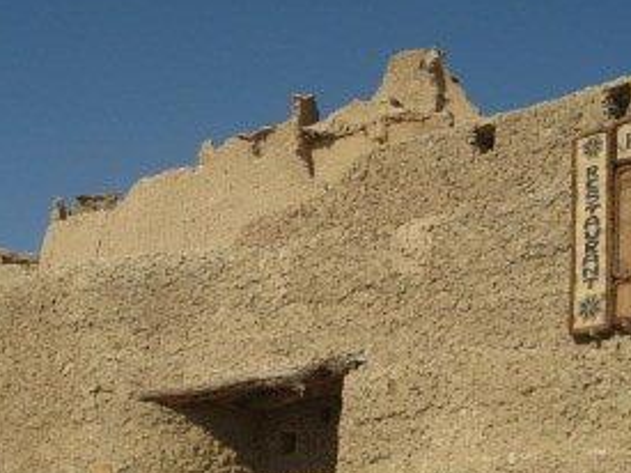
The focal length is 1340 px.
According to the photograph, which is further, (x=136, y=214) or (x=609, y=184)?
(x=136, y=214)

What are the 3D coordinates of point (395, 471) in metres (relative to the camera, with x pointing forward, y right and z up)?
(8.79, 0.53, -1.55)

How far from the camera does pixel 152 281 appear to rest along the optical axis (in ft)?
36.6

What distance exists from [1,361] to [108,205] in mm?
7465

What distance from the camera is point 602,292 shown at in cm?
799

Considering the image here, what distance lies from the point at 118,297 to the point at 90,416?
3.37ft

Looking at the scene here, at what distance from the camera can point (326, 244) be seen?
980 cm

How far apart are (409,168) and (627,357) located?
2.33 m

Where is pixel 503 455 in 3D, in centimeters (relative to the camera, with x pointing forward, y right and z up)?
(823, 117, -136)

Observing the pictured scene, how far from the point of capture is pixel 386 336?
30.0ft

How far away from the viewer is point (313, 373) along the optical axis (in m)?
9.57

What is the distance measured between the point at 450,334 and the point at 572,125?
156 cm

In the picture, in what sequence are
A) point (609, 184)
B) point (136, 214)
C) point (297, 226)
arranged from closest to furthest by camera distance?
point (609, 184)
point (297, 226)
point (136, 214)

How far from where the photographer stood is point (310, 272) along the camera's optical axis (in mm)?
9873

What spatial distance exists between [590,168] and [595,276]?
72 cm

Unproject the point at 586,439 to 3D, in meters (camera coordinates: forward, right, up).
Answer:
(7.83, 1.60, -1.20)

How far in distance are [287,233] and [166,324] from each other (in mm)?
1460

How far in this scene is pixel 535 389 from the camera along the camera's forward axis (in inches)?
321

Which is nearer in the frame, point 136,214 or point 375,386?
point 375,386

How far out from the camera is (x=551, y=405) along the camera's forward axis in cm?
806

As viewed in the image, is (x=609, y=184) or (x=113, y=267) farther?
(x=113, y=267)

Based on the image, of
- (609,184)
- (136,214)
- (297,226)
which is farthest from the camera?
(136,214)

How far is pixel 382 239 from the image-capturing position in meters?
9.41
